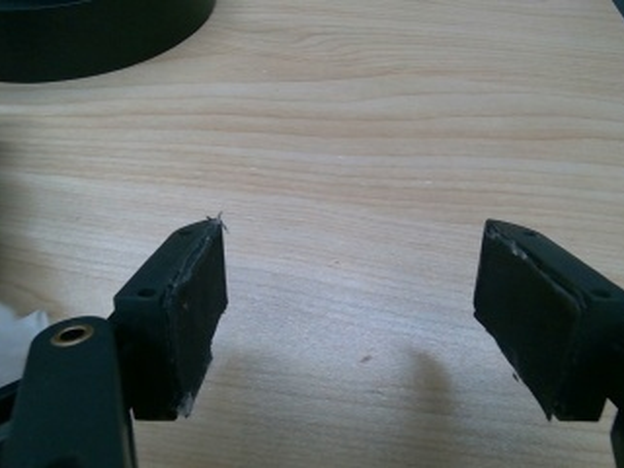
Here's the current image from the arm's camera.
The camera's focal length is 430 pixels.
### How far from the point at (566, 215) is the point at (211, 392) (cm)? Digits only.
13.2

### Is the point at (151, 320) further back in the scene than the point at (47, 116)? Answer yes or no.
no

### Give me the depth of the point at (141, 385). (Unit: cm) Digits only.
6.7

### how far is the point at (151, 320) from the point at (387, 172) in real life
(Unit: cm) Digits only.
11.3

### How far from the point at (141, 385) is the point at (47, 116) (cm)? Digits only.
14.3

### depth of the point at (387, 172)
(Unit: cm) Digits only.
15.7

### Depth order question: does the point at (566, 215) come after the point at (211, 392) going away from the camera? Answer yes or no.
yes

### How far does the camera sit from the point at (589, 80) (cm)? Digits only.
19.9

